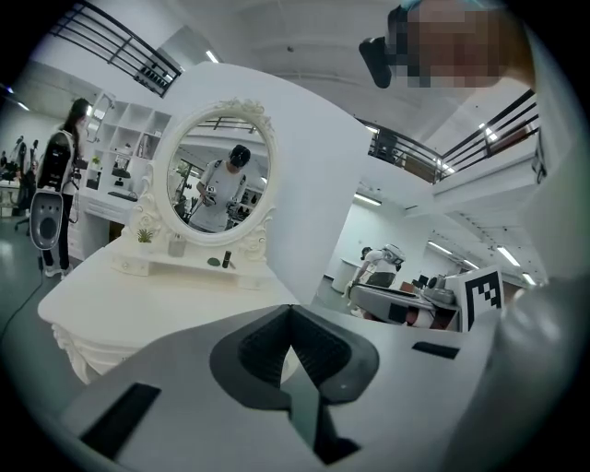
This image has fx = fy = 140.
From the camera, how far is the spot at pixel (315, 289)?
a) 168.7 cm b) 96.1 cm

b

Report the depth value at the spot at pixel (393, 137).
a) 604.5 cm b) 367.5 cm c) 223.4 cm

c

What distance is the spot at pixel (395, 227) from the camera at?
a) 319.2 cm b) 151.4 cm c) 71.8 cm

a

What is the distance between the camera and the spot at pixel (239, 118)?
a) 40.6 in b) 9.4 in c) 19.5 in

c

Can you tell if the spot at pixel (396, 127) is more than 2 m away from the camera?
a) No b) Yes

b

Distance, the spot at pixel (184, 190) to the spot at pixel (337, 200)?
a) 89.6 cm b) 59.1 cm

a

